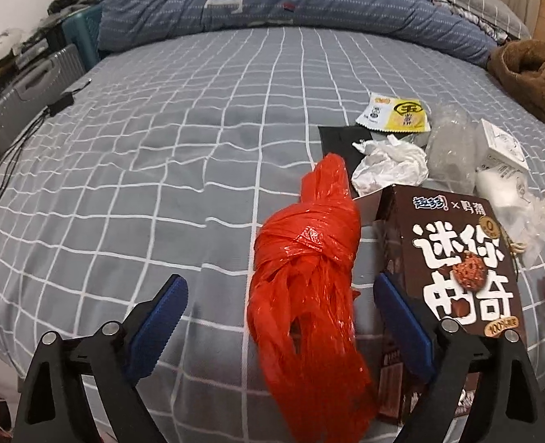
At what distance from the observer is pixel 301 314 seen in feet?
0.287

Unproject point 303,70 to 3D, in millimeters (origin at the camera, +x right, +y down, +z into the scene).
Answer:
(52, -260, 371)

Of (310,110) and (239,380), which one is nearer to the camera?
(239,380)

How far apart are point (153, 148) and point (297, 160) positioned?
0.160 meters

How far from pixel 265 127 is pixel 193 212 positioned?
12.8 cm

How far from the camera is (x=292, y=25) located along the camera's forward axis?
0.617 metres

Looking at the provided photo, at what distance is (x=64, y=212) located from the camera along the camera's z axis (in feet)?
0.624

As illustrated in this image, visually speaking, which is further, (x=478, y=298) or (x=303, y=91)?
(x=303, y=91)

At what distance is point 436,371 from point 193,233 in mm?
171

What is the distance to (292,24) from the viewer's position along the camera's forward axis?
0.608 meters

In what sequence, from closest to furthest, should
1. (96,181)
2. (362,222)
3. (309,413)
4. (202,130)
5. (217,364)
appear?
(309,413), (217,364), (362,222), (96,181), (202,130)

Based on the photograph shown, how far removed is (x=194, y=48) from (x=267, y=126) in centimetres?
48.8

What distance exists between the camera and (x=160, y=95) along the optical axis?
1.093 ft

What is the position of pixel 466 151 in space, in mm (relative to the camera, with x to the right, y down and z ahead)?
(200, -70, 193)

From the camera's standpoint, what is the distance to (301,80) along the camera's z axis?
0.341 m

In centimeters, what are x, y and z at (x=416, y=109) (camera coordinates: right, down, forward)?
(18.9, -14.6, 26.4)

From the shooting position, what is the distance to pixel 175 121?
0.275 metres

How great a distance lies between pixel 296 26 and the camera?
2.018 feet

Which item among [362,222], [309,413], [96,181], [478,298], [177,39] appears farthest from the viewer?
[177,39]

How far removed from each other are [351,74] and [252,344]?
17.15 inches

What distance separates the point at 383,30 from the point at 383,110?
1.986 ft

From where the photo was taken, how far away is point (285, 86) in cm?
32.5
